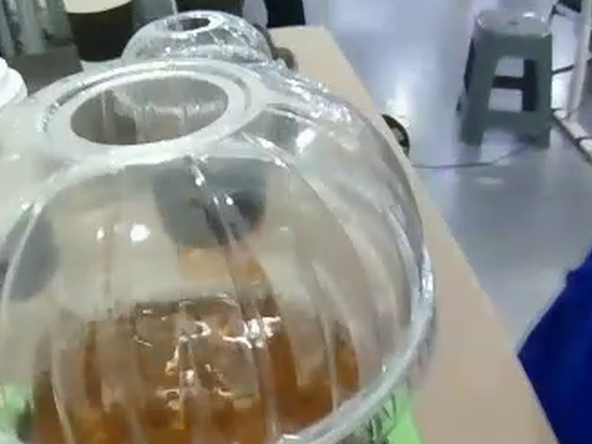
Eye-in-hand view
Work out how far the dome-lidded cup at (174,241) is from the camera's viewpoint.
A. 6.3 inches
B. 11.5 inches
C. 3.5 inches
Answer:
C
What distance separates the spot at (397,113) from the camera?
A. 20.2 inches
B. 98.0 inches
C. 34.2 inches
D. 57.9 inches
Answer:
B
Estimate the camera's range to the spot at (105,408).
A. 3.4 inches
B. 1.8 inches
Answer:
A
Report the point-to-point distance between the spot at (247,417) and the dome-lidded cup at (174,241).
A. 1.0 inches
B. 0.5 inches
Answer:
A
Depth to the spot at (439,238), please.
A. 76.7 inches
B. 9.2 inches
C. 37.8 inches
D. 18.6 inches
Answer:
D
